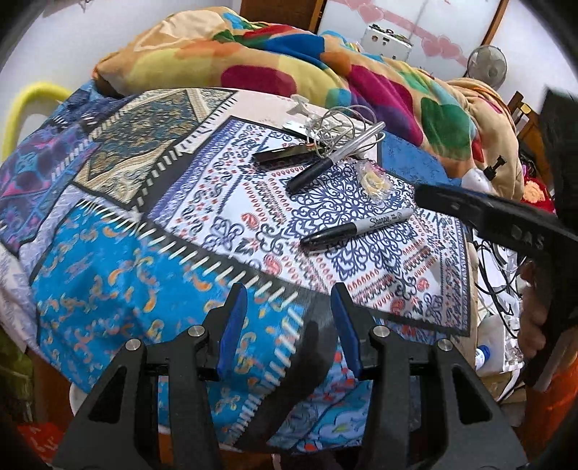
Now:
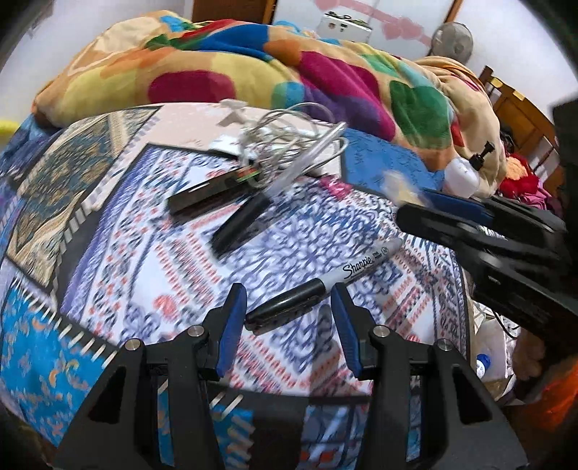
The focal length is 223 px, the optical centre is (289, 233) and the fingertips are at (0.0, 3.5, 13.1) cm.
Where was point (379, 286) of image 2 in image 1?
[401, 237]
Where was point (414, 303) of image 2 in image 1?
[425, 256]
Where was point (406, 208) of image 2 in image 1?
[424, 186]
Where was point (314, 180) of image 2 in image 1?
[358, 162]
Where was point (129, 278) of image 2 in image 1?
[219, 200]
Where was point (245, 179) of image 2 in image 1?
[313, 150]
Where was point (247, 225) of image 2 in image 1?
[312, 180]
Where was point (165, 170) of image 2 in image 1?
[248, 136]
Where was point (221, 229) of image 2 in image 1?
[293, 179]
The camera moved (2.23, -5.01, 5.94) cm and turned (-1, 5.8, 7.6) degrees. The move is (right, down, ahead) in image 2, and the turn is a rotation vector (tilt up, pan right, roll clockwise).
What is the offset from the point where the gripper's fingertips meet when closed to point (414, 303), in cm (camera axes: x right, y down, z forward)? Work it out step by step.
Match in image 1: (425, 256)
Lens distortion: too large to triangulate
Depth ≈ 14.5 cm
Right of the camera ≈ 9.6 cm
Down from the camera ≈ 5.4 cm
Offset = (right, down, depth) - fingertips = (9.6, 5.4, 14.5) - (0.0, 3.5, 13.1) = (9.6, 1.9, 1.4) cm
Between the fingers? no
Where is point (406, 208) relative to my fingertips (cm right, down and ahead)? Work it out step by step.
Match in image 1: (424, 186)
Lens distortion: too large to triangulate
Depth ≈ 11.4 cm
Right of the camera ≈ 6.7 cm
Down from the camera ≈ -1.4 cm
Offset = (right, down, depth) - fingertips = (6.7, -1.4, 11.4) - (0.0, 3.5, 13.1) = (6.7, -4.9, -1.7) cm
Between the fingers? no
